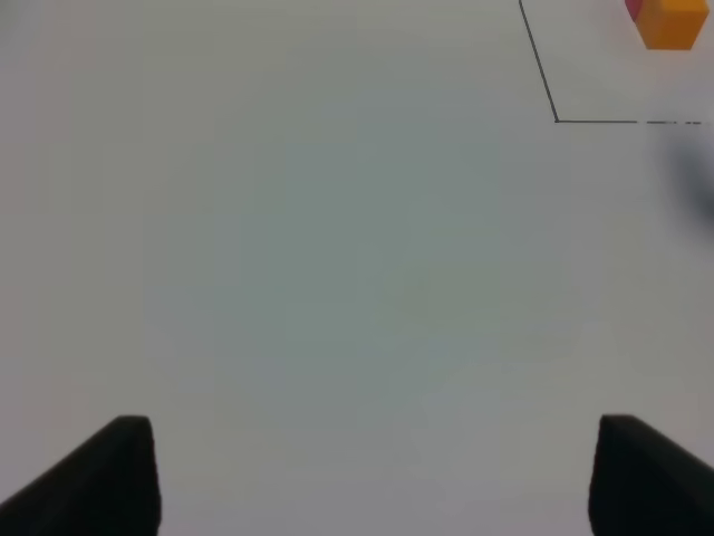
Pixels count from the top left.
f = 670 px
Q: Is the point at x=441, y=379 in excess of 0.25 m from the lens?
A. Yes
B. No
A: A
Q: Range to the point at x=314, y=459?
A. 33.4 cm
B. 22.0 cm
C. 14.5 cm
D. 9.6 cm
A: A
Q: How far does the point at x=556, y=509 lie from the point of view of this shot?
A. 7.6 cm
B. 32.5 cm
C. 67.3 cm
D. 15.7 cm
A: B
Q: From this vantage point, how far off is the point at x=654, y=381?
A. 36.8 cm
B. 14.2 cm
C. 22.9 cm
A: A
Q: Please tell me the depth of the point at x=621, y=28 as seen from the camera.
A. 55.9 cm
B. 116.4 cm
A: A
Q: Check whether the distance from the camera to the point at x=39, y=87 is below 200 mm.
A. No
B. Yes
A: A
